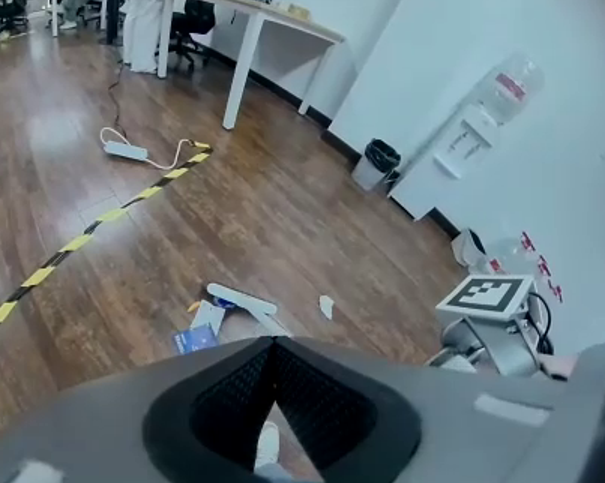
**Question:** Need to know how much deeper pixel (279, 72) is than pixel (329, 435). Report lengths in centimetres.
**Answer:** 177 cm

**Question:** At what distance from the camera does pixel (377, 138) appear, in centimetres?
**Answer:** 161 cm

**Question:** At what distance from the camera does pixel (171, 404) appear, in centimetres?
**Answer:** 5 cm

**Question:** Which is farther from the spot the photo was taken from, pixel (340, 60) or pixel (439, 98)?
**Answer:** pixel (340, 60)

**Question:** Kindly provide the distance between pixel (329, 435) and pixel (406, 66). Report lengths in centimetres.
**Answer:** 182 cm

